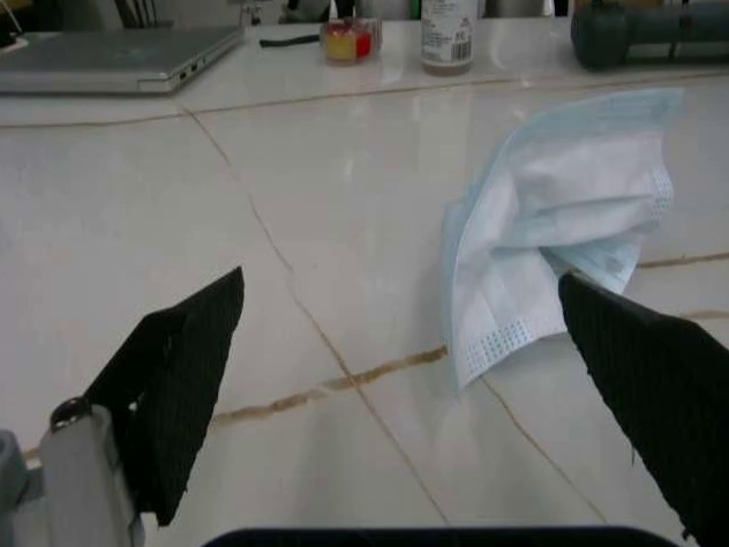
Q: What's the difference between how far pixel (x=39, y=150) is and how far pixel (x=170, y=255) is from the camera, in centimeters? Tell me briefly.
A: Approximately 11.0 cm.
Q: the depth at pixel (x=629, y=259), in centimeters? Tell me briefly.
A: Depth: 18.0 cm.
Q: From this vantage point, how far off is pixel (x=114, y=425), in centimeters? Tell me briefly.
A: 6.9 cm.
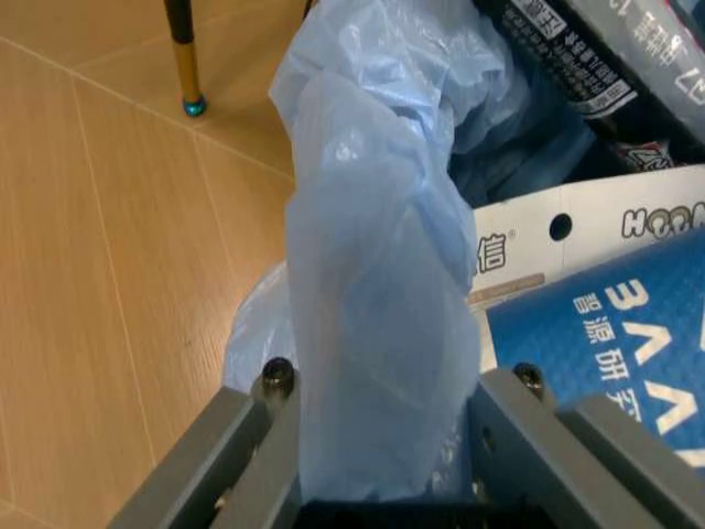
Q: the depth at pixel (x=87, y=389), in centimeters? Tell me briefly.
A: Depth: 43.2 cm.
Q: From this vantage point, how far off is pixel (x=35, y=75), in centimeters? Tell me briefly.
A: 53.2 cm.
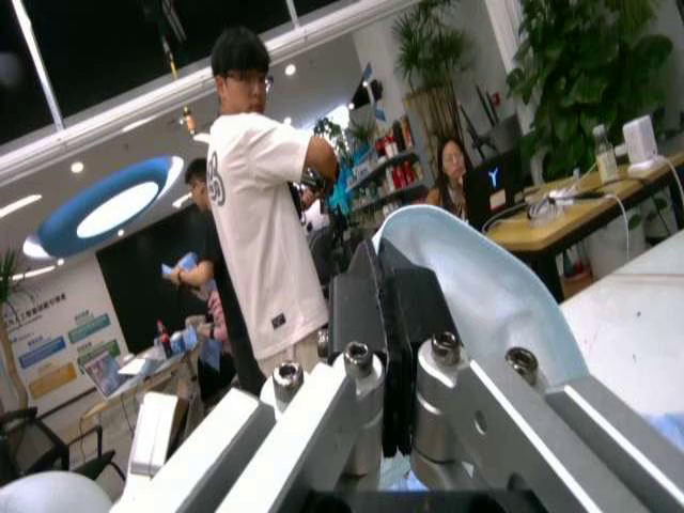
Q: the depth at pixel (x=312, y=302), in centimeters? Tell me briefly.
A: Depth: 129.4 cm.
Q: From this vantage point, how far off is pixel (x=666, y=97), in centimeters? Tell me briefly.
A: 232.7 cm.
